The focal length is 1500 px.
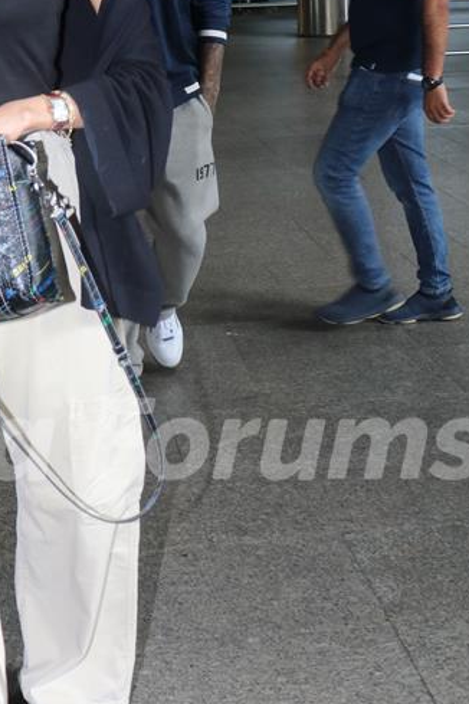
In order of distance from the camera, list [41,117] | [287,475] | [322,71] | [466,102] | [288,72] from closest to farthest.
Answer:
[41,117] → [287,475] → [322,71] → [466,102] → [288,72]

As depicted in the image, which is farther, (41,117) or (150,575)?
(150,575)

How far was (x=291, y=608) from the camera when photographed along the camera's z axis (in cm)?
373

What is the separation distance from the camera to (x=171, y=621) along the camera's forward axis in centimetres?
366

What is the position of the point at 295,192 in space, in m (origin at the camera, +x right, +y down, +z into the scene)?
(0.38, -0.99, 9.33)

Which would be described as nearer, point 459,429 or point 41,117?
point 41,117

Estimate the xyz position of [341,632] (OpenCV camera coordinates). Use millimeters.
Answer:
(247, 651, 3604)

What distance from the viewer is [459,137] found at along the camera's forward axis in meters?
11.6

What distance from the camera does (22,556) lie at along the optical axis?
301cm

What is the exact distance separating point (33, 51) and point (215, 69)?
2872mm

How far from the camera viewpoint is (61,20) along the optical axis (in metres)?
2.68

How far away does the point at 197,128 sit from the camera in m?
5.33

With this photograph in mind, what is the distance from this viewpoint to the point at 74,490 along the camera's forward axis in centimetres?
286

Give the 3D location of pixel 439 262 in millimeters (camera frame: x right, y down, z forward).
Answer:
(843, -370, 6258)

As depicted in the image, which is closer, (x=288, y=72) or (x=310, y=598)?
(x=310, y=598)

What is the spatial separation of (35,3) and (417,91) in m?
3.60

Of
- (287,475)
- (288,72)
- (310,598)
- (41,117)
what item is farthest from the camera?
(288,72)

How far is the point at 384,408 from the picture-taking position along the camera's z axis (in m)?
5.22

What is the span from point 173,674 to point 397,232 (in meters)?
4.88

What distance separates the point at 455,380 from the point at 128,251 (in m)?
2.89

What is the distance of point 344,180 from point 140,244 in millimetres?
3409

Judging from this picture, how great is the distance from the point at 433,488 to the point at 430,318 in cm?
189

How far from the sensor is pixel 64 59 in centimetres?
271
